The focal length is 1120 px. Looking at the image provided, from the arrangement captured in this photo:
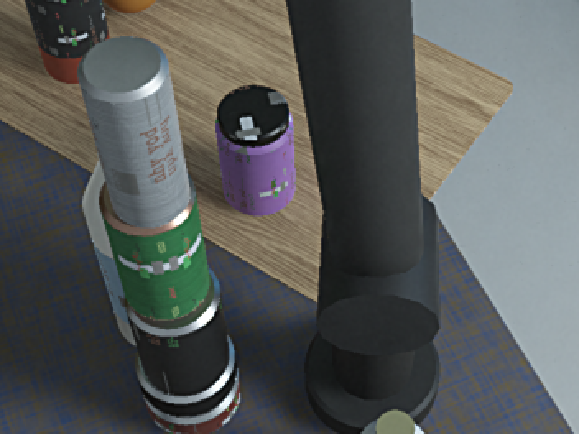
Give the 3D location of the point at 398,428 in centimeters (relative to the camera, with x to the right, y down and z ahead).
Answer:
(8.4, 16.1, 84.7)

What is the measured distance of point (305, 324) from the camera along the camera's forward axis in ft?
3.47

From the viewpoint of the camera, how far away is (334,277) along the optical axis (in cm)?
82.6

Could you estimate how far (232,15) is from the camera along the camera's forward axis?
1294mm

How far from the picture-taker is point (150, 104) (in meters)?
0.66

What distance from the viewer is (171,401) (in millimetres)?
943

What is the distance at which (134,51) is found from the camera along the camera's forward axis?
0.67 m

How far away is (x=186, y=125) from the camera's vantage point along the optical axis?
1201mm

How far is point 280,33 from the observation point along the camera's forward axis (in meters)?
1.28

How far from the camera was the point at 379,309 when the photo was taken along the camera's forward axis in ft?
2.68
